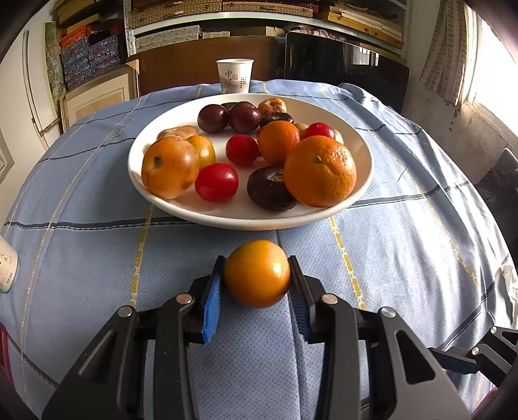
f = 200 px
Operator: Give me the range from the camera to the white plate seen at (361, 151). Answer in centimetres. Return JSON.
Robot: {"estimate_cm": 18.5}
Operator: Measure the width of the small orange fruit seen at (257, 273) from the image. Answer in centimetres. Return JSON.
Robot: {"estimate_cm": 3.7}
Operator: Find which of the small orange fruit seen at (257, 273) and the paper cup seen at (234, 75) lies farther from the camera. Return JSON.
Robot: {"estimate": "paper cup"}
